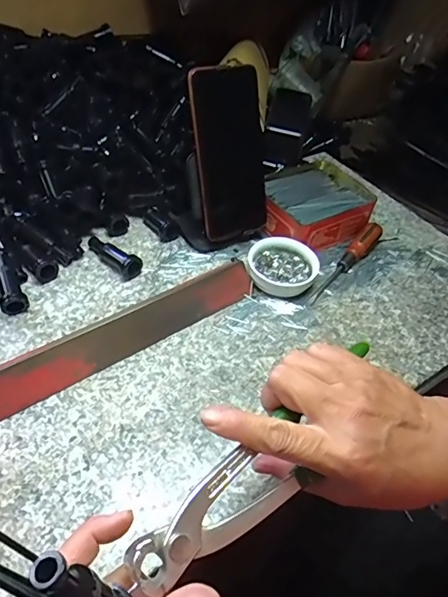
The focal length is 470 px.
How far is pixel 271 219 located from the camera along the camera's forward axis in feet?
1.76

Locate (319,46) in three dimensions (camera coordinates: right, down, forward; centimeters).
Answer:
(15.5, -40.8, 76.3)

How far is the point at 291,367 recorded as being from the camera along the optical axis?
28.1 cm

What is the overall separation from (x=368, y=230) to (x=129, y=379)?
0.33m

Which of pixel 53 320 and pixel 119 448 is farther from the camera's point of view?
pixel 53 320

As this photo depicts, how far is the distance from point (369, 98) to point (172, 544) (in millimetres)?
829

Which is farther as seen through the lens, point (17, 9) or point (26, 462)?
point (17, 9)

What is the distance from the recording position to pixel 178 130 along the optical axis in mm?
576

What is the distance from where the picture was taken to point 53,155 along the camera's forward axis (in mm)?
534

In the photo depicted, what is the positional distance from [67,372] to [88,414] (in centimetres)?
4.3

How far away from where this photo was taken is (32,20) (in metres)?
0.60

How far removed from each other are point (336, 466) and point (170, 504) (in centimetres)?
13.6

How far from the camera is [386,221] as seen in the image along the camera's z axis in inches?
24.25

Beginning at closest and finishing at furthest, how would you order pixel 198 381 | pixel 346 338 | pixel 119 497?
pixel 119 497
pixel 198 381
pixel 346 338

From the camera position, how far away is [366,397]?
0.883 feet

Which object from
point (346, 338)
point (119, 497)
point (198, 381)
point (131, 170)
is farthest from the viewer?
point (131, 170)

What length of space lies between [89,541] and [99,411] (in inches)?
5.80

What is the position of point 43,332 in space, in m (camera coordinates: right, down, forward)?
(-0.163, 0.031, 0.426)

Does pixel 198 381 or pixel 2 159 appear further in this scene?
pixel 2 159

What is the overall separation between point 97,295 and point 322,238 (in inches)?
9.88

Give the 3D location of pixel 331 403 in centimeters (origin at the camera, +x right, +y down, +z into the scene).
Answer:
(6.0, 5.9, 26.5)

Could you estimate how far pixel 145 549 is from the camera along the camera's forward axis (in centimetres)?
22.6

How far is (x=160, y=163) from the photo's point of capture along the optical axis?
577mm
